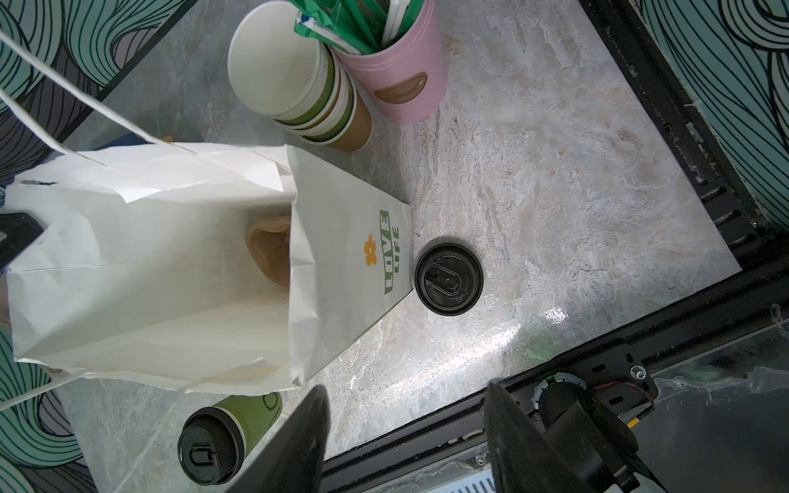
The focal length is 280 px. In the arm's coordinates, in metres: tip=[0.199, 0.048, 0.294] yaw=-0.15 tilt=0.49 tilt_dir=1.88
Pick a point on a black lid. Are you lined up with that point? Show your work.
Black lid: at (448, 278)
Spot straight below the gripper: (451, 278)
Gap right in the image: about -0.005 m
Gap up in the image: about -0.001 m
Image right, in the arm's axes = (cos(yaw), sin(yaw)) = (cos(-0.15), sin(-0.15)) = (0.989, -0.149)
Image up, in the arm's axes = (-sin(yaw), cos(yaw)) = (0.149, 0.989)
Move = gap right * image right + gap up * image up = -0.005 * (0.989, -0.149) + (-0.001) * (0.149, 0.989) = (-0.005, 0.000) m
Target = tip + move = (0.199, 0.048) + (-0.005, 0.000) = (0.194, 0.048) m
Distance to move = sqrt((-0.005)^2 + 0.000^2) = 0.005 m
Lined up (within 0.02 m)? 0.005 < 0.02, so yes
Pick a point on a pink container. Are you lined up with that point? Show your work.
Pink container: at (404, 74)
Spot straight below the gripper: (451, 278)
Gap right in the image: about -0.040 m
Gap up in the image: about 0.196 m
Image right, in the arm's axes = (cos(yaw), sin(yaw)) = (cos(-0.15), sin(-0.15)) = (0.989, -0.149)
Image up, in the arm's axes = (-sin(yaw), cos(yaw)) = (0.149, 0.989)
Move = gap right * image right + gap up * image up = -0.040 * (0.989, -0.149) + 0.196 * (0.149, 0.989) = (-0.010, 0.200) m
Target = tip + move = (0.199, 0.048) + (-0.010, 0.200) = (0.189, 0.248) m
Distance to move = sqrt((-0.010)^2 + 0.200^2) = 0.200 m
Lined up (within 0.02 m)? 0.200 >= 0.02, so no
